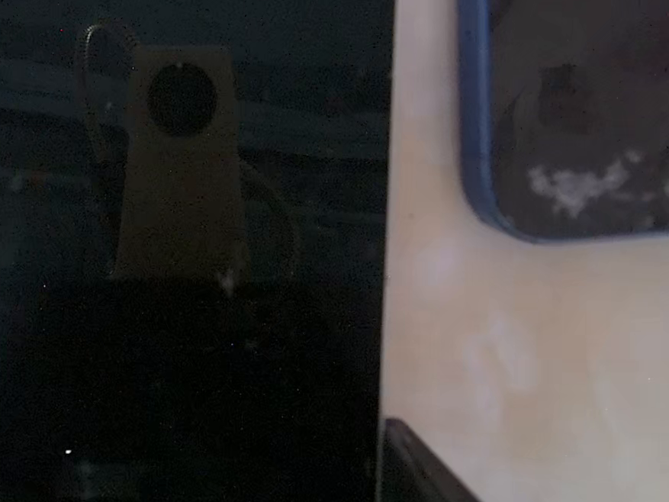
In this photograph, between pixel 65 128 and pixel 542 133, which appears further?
pixel 542 133

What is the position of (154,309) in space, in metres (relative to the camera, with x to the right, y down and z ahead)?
(-0.030, 0.009, 0.083)

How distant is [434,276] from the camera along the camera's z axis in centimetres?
10.7

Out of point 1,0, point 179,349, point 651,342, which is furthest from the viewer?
point 651,342

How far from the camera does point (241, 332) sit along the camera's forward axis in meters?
0.089

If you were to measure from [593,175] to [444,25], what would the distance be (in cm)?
3.4

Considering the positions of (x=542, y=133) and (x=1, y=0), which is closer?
(x=1, y=0)

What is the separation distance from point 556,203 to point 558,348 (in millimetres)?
28

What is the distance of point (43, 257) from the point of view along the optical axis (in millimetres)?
76

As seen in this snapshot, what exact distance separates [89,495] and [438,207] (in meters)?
0.078

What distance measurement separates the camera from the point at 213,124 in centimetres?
7.9

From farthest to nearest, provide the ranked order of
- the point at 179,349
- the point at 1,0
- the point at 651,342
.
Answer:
the point at 651,342 → the point at 179,349 → the point at 1,0

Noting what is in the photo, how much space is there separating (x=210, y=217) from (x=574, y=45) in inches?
2.59

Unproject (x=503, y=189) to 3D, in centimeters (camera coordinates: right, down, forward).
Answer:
(2.7, -1.1, 9.9)

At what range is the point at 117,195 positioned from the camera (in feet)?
0.253

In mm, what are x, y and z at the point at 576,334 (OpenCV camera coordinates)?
(42, 13, 118)

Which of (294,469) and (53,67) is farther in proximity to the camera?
(294,469)

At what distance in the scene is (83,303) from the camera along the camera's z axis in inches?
3.13

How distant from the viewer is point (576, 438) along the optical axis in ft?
0.402

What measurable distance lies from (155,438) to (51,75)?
0.060 metres

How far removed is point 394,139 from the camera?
3.90 inches

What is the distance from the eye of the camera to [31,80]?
6.9cm
